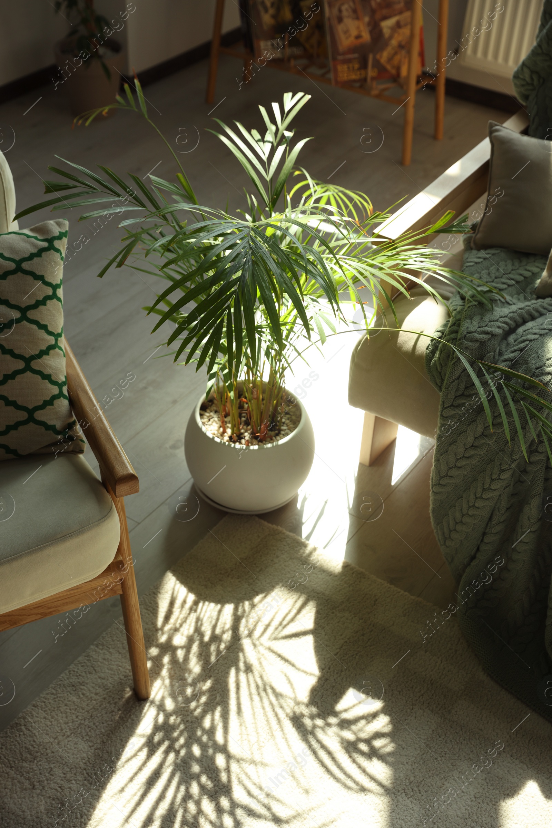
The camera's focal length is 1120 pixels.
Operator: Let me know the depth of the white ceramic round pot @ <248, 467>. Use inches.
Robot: I'd say 103.3 in.
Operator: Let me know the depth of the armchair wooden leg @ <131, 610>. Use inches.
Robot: I'd say 91.0 in.
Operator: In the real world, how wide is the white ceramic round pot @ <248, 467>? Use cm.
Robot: Somewhere near 29.6 cm.
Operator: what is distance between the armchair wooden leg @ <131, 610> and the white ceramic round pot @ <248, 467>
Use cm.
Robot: It comes to 48.1 cm.
